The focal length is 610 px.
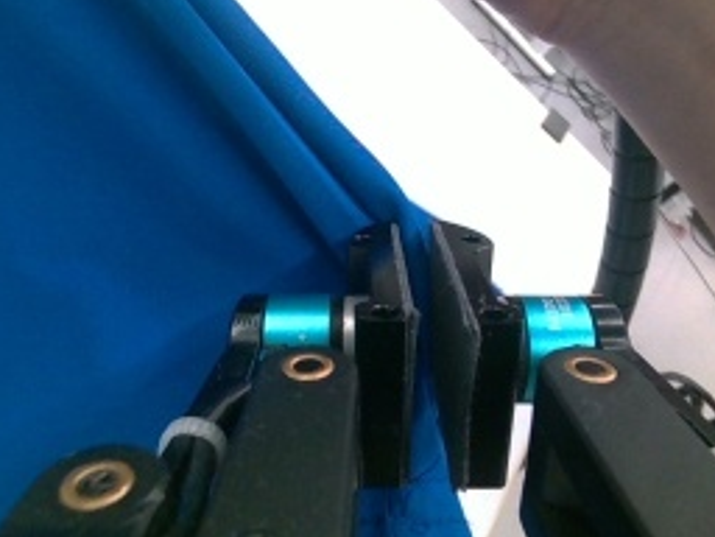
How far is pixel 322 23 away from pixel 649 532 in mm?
307

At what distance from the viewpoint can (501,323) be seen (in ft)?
0.278

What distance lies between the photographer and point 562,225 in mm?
341

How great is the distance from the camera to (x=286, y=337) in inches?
3.47

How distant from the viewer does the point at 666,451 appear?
6.0 cm

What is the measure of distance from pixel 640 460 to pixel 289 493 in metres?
0.034

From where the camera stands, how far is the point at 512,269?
0.936 ft

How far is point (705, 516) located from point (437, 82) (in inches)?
12.88

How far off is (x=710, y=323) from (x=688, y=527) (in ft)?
7.535

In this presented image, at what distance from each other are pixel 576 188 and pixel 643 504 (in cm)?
35.1

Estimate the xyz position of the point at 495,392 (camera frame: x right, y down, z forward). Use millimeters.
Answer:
(20, 18, 87)

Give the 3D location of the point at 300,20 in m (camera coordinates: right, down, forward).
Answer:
(-0.029, -0.125, 0.306)

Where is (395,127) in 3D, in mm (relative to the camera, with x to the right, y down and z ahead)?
(18, -69, 299)

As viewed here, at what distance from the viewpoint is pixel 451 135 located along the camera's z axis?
0.326 m

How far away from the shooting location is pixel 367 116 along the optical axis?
11.42 inches

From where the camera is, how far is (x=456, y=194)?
0.970ft

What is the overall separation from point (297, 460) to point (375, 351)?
0.091 ft

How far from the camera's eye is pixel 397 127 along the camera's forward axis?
11.81 inches
